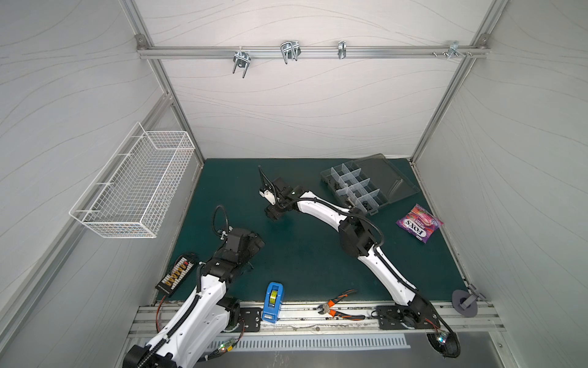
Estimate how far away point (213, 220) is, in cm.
72.0
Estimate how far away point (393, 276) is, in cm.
66.1
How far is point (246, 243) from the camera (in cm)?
66.7
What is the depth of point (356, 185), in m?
1.076
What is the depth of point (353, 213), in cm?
66.0
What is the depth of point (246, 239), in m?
0.666
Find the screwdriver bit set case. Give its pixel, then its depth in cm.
(184, 262), 86.1 cm
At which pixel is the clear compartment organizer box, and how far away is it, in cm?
(371, 180), 110.8 cm
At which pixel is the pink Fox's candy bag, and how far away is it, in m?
(420, 223), 0.966 m
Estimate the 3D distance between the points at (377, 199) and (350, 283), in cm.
42.8
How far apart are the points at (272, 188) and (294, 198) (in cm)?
10.1
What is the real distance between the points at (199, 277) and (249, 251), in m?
0.215
